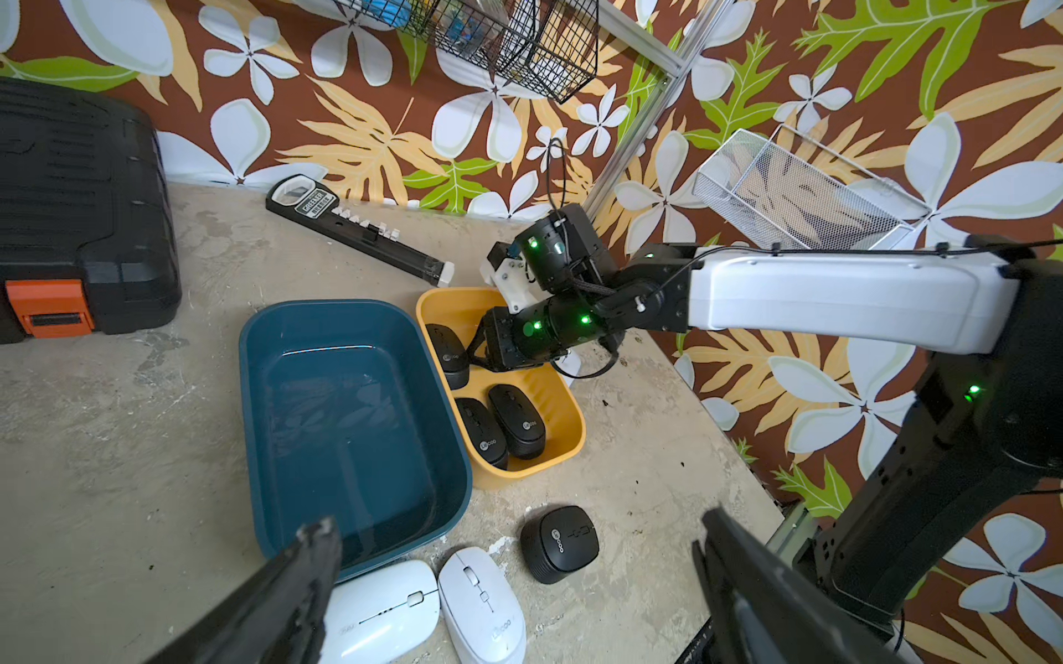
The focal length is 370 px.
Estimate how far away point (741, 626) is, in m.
0.082
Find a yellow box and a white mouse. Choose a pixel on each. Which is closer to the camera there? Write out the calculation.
Yellow box: at (455, 307), depth ≈ 52.0 cm
White mouse: at (481, 607), depth ≈ 31.4 cm
Comparison: 31.4 < 52.0
Closer to the camera: white mouse
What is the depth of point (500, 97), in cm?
65.2
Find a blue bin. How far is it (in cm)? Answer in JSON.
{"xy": [356, 448], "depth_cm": 37.1}
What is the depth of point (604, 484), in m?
0.493
